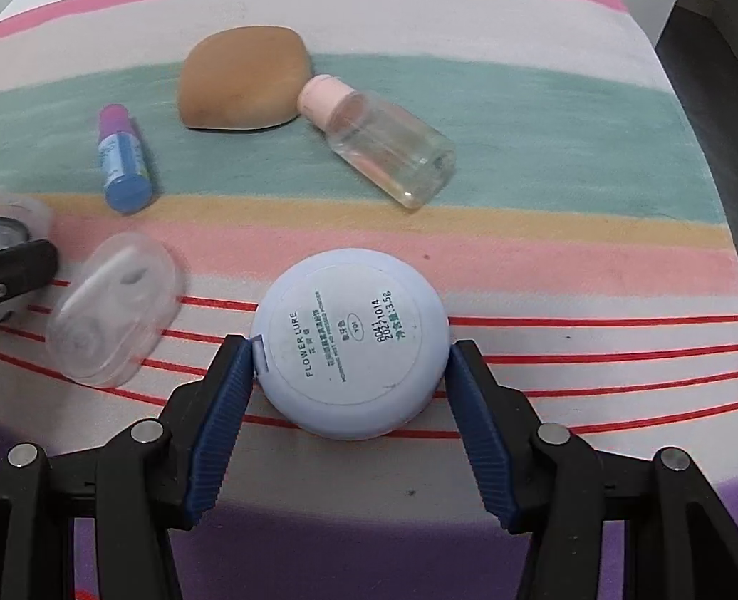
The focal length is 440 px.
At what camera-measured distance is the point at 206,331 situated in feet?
0.450

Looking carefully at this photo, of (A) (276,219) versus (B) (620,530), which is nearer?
(B) (620,530)

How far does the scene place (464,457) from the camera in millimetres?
123

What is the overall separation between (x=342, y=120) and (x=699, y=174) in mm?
167

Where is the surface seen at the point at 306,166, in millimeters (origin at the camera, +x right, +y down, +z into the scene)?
(-24, -50, 160)

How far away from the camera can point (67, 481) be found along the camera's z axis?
0.065 m

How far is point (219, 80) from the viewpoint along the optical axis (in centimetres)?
16.3

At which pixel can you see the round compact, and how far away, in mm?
[351,342], 121 mm

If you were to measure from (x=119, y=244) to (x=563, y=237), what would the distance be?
0.540 feet

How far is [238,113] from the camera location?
161 millimetres

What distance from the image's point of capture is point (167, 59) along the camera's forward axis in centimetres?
18.9

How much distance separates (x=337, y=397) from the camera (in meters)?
0.115

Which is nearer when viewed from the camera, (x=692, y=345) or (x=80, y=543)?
(x=80, y=543)

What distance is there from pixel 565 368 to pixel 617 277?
4.1 cm

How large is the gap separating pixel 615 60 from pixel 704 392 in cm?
17.3

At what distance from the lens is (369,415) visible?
114 millimetres

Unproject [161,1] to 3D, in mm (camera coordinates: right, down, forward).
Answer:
(-136, -191, 214)
